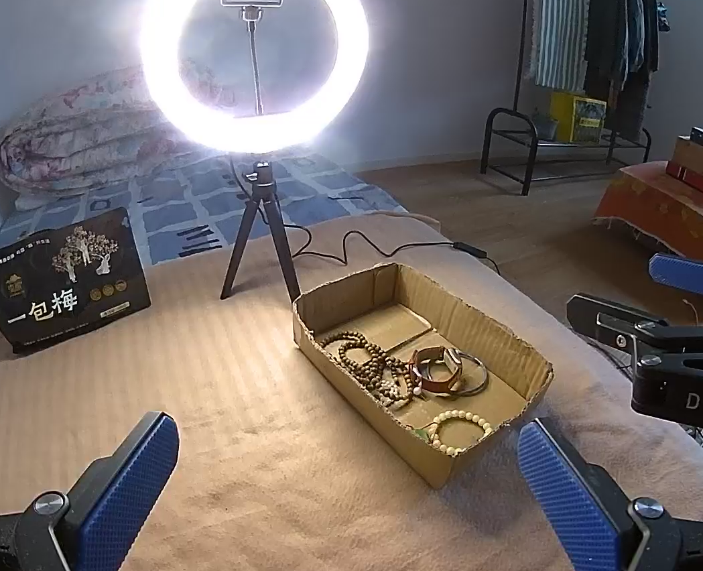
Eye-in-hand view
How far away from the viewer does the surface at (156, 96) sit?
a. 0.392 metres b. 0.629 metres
a.
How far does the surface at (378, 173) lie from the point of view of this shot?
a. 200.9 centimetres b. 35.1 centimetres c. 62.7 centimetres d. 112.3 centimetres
a.
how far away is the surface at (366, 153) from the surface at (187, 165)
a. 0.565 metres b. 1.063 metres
b.
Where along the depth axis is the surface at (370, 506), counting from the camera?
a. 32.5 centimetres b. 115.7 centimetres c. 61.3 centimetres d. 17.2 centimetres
a.
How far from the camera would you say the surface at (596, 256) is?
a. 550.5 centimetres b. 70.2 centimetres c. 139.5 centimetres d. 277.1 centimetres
c.
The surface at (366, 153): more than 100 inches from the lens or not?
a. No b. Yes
a.
